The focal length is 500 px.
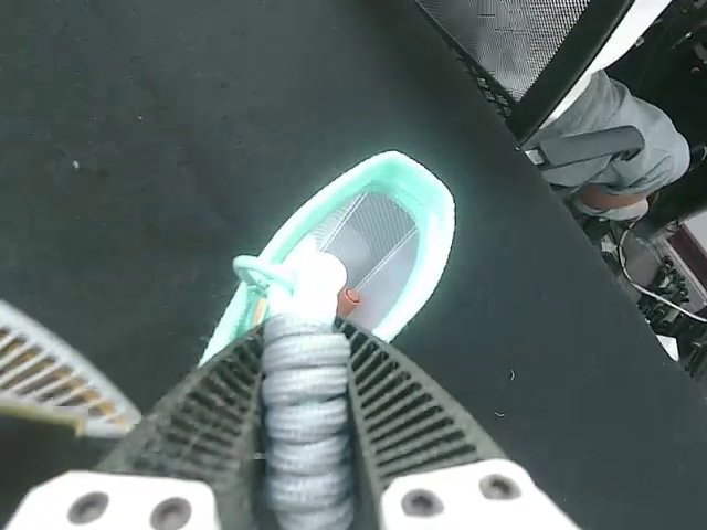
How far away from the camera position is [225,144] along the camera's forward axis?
1.247 feet

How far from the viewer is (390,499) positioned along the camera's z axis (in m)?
0.074

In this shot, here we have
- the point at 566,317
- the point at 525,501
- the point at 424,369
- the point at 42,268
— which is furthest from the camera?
the point at 566,317

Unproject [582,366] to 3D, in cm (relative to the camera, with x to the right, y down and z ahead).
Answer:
(19.6, 8.9, 41.9)

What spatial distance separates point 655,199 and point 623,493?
5.124ft

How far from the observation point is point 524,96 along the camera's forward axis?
0.605 meters

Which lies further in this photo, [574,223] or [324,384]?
[574,223]

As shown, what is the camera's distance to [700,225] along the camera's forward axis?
1.598m

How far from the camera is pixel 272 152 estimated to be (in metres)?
0.391

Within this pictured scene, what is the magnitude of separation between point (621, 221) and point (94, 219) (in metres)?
1.648

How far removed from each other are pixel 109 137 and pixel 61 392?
11.17 inches

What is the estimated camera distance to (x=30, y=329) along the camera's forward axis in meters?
0.111

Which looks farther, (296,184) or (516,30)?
(516,30)

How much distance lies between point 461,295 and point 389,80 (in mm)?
208

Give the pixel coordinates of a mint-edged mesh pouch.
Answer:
(382, 236)

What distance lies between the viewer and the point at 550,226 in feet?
1.521

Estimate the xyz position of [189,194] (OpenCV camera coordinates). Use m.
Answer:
(-0.112, -0.045, 0.355)

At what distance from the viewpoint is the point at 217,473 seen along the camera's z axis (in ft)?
0.264

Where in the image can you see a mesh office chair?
[520, 45]
